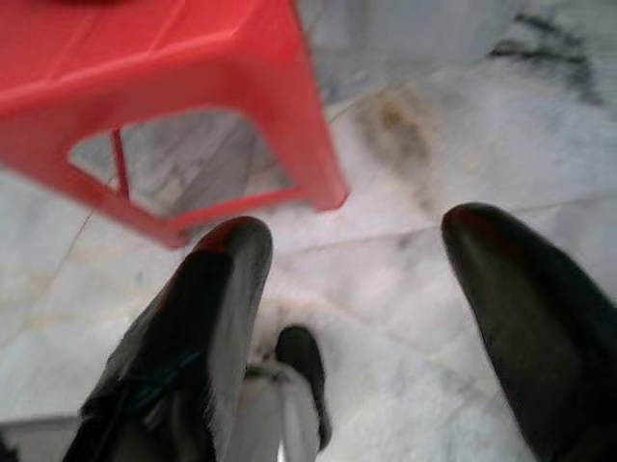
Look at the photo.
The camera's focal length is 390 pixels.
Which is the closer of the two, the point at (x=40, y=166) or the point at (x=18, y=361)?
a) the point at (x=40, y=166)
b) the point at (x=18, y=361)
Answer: a) the point at (x=40, y=166)
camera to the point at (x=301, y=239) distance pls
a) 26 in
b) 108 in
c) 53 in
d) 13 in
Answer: a) 26 in
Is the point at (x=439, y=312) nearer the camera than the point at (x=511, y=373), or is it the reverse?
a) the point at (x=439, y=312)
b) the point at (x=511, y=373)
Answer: b) the point at (x=511, y=373)
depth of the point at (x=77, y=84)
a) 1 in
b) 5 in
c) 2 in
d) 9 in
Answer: d) 9 in
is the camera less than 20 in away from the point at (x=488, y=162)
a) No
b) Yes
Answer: a) No
